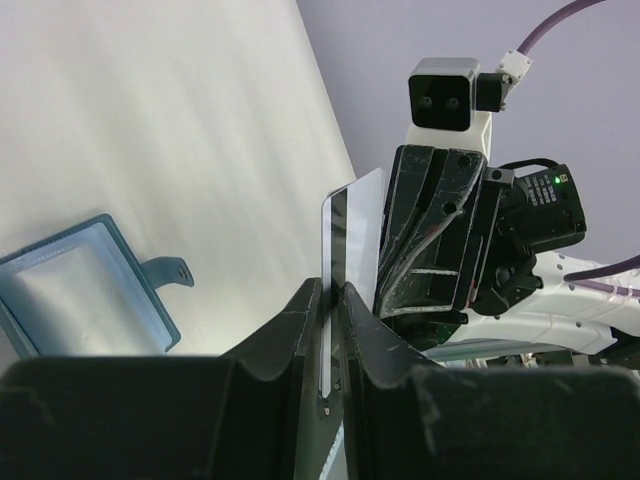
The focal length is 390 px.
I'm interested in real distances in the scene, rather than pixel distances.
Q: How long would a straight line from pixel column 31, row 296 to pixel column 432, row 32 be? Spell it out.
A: Sixty-seven centimetres.
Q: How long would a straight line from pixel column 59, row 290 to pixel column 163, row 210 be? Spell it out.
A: Eleven centimetres.
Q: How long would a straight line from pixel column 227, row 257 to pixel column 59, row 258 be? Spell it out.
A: Sixteen centimetres.
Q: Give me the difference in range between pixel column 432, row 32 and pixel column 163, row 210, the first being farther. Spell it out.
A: Thirty-four centimetres.
